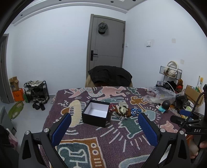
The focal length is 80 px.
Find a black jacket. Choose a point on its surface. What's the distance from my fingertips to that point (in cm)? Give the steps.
Where the fingertips would meet: at (104, 110), depth ≈ 13.1 cm
Black jacket: at (110, 76), depth ≈ 85.1 cm
Forward = object depth - fingertip depth = 85.1 - 13.1 = 72.0 cm
Right of the fingertips ≈ 6.4 cm
Down from the fingertips ≈ -18.0 cm
Straight-line distance = sqrt(forward^2 + right^2 + down^2) = sqrt(72.0^2 + 6.4^2 + (-18.0)^2) = 74.5 cm
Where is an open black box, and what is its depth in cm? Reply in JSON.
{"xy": [95, 113], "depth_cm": 40.0}
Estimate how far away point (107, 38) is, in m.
1.552
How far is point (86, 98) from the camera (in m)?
0.536
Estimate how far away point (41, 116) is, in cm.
112.5
